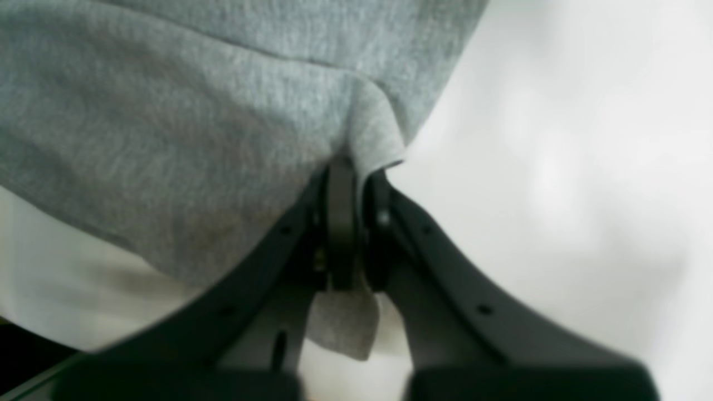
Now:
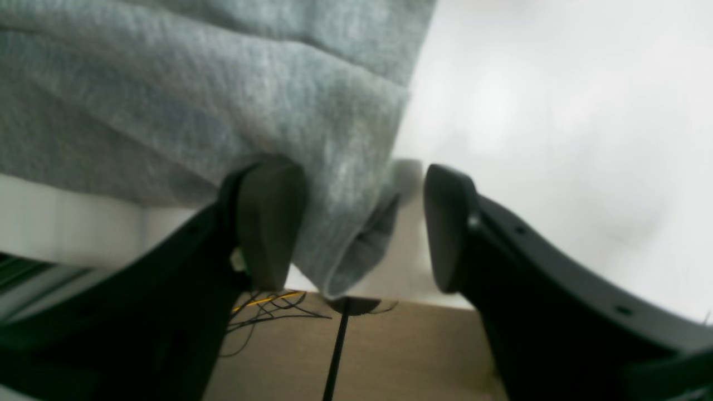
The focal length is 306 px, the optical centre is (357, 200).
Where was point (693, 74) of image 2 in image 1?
out of view
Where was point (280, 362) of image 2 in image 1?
out of view
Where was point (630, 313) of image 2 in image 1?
on the gripper
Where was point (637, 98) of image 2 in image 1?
out of view
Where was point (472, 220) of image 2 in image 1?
on the gripper
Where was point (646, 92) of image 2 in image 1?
out of view
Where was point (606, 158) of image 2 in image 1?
out of view
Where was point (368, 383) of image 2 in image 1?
out of view
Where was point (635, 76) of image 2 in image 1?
out of view
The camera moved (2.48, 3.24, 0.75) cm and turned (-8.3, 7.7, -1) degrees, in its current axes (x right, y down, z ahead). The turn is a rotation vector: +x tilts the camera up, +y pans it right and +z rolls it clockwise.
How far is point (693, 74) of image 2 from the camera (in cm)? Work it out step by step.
Match in image 1: out of view, so can't triangulate
Depth by eye ≈ 9.9 cm
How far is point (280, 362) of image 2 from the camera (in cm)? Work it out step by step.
Match in image 1: out of view, so can't triangulate
Depth by eye ≈ 110.6 cm
